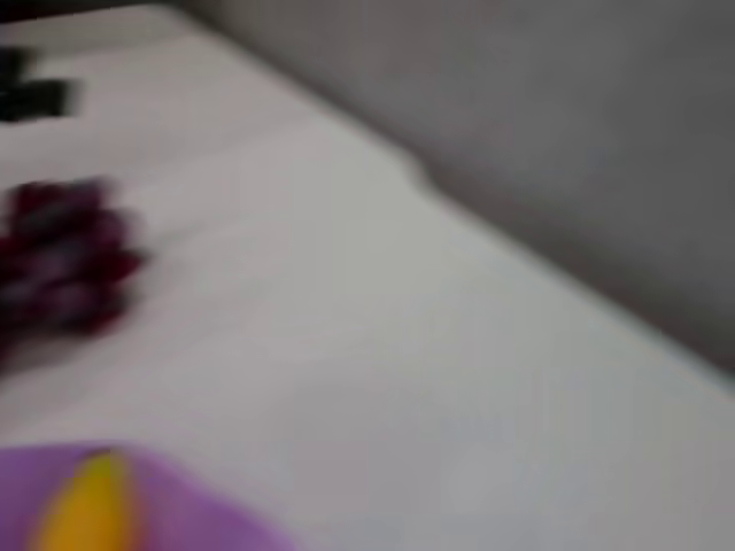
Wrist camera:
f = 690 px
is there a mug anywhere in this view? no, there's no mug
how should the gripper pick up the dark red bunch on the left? gently, without squeezing hard
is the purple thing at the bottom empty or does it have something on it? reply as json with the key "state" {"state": "has something on it"}
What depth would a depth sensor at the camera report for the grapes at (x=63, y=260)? about 37.7 cm
